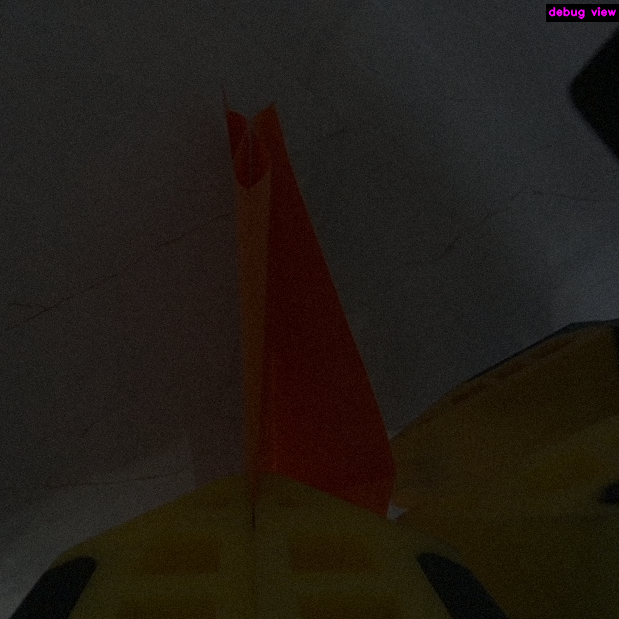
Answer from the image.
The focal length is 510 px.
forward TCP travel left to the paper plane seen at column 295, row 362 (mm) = 35
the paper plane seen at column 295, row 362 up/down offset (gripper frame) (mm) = up: 8
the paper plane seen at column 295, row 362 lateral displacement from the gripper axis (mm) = right: 10
